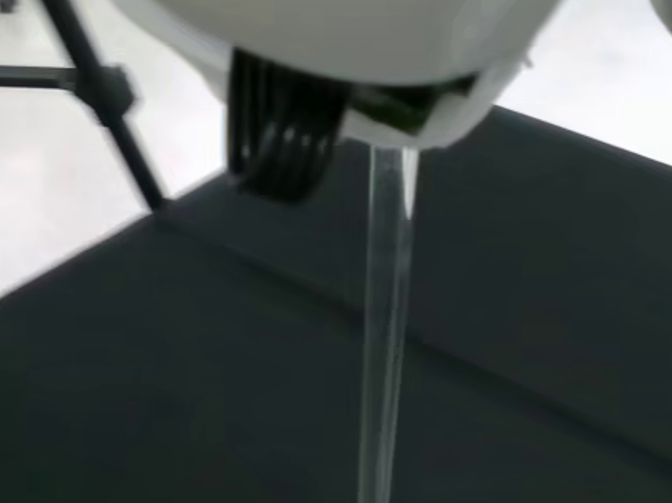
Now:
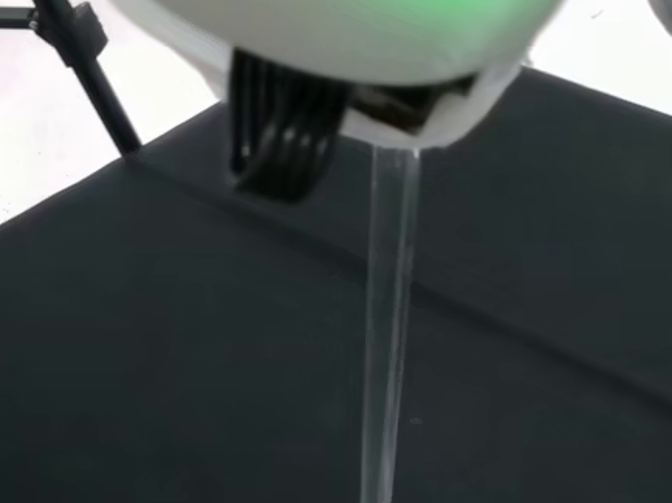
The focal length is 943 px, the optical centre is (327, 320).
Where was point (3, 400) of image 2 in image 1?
[22, 458]
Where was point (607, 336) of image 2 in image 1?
[622, 398]
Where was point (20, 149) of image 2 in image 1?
[49, 191]
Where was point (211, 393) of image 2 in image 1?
[225, 454]
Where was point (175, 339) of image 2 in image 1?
[192, 398]
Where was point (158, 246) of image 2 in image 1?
[177, 304]
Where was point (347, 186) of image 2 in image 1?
[364, 243]
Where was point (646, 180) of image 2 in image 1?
[662, 238]
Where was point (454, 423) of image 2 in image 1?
[467, 486]
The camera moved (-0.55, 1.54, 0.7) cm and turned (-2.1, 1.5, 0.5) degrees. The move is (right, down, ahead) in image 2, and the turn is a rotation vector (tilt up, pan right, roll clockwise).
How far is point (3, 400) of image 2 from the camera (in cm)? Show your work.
Match in image 1: (22, 458)
Lens distortion: small
Corrected for the turn = (22, 458) rotated by (2.1, -1.5, -0.5) degrees = (-3, 427)
Disparity in y = 427 − 400 = 27 px
Pixels from centre = 427 − 320 = 107 px
Depth = (focal length × move down − pixels from centre × move ahead) / disparity = (943 × 1.54 − 107 × 0.7) / 27 = (1452.22 − 74.9) / 27 = 1377.32 / 27 = 51.0 cm
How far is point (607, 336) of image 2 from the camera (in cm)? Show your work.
Match in image 1: (622, 398)
Lens distortion: small
Corrected for the turn = (622, 398) rotated by (2.1, -1.5, -0.5) degrees = (595, 360)
Disparity in y = 360 − 336 = 24 px
Pixels from centre = 360 − 320 = 40 px
Depth = (focal length × move down − pixels from centre × move ahead) / disparity = (943 × 1.54 − 40 × 0.7) / 24 = (1452.22 − 28) / 24 = 1424.22 / 24 = 59.3 cm
